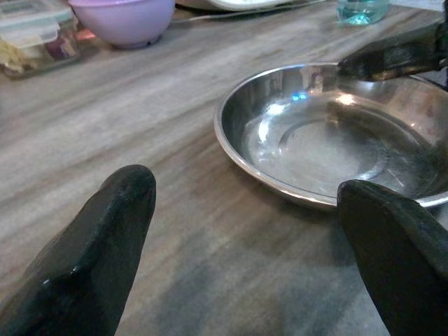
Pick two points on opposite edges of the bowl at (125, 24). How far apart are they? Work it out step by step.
Real size ≈ 10.5 cm
Opposite edges: (83, 24), (169, 24)
Apparent size = 169 - 83 = 86 px
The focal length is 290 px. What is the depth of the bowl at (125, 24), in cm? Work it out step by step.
Distance = focal length · real size / apparent size = 290 · 10.5 / 86 = 35.4 cm
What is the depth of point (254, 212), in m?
0.15
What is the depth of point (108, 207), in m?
0.07
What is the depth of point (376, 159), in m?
0.18
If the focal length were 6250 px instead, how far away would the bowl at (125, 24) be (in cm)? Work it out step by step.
Distance = focal length · real size / apparent size = 6250 · 10.5 / 86 = 763.1 cm
